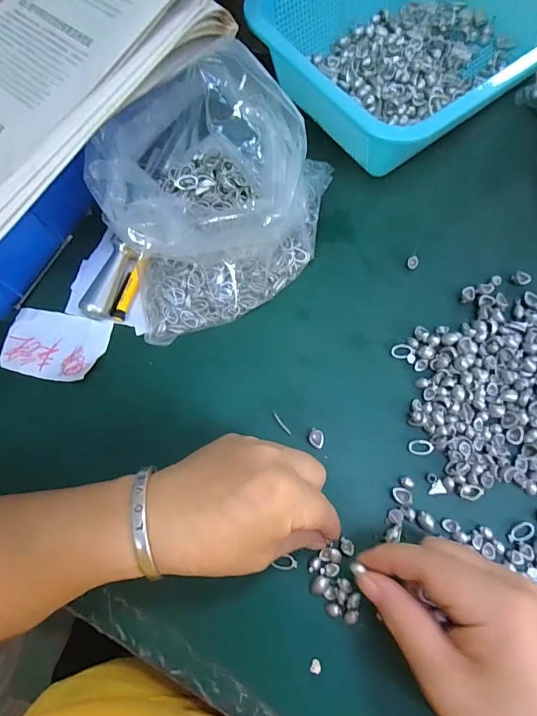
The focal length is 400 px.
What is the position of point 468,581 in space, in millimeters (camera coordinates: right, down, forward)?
(93, 104, 188)

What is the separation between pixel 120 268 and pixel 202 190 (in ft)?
0.287

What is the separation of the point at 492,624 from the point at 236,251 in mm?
259

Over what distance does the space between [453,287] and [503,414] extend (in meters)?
0.103

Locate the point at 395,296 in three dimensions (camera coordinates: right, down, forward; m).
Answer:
(0.100, -0.048, 0.315)

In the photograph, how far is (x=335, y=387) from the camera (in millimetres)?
291

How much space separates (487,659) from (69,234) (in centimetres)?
38.3

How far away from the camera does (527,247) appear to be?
323 millimetres

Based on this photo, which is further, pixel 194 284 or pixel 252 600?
pixel 194 284

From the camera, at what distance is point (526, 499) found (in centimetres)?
26.7

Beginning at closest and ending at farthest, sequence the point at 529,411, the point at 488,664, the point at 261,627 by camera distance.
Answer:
the point at 488,664 < the point at 261,627 < the point at 529,411

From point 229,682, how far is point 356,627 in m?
0.083

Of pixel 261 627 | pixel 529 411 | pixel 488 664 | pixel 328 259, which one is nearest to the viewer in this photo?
pixel 488 664

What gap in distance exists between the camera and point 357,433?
281 millimetres

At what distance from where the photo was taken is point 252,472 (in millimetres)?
209

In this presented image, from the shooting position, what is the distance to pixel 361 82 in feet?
1.179

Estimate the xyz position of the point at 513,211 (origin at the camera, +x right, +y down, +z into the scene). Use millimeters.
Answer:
(203, -121, 333)

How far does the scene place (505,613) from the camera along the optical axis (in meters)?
0.175

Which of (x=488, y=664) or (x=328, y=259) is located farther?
(x=328, y=259)

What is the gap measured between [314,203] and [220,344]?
0.139m

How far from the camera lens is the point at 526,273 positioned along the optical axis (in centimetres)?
31.2

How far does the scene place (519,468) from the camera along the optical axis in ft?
0.890
